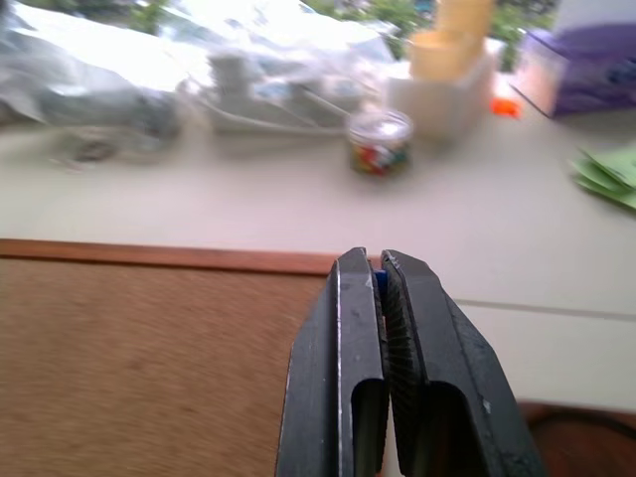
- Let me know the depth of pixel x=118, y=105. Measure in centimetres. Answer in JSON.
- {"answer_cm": 39.2}
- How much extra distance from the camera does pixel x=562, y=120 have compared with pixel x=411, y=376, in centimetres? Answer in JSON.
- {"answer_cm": 35.7}
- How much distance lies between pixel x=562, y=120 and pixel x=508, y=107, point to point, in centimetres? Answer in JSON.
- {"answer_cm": 5.8}
